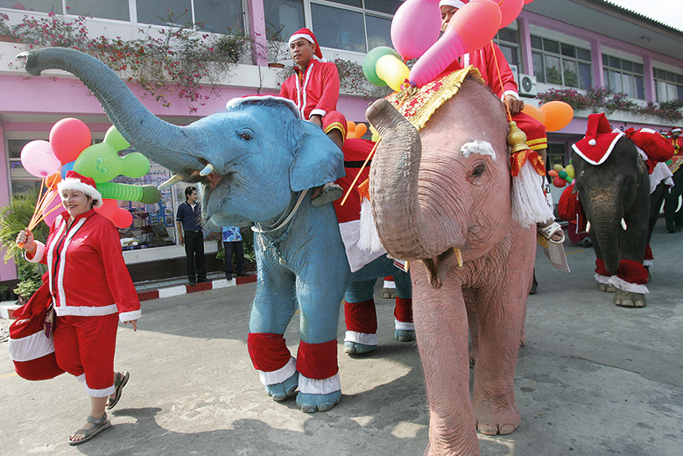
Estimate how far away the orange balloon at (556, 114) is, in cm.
294.3
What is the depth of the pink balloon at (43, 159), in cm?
349.6
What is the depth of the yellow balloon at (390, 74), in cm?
254.3
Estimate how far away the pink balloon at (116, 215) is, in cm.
330.1
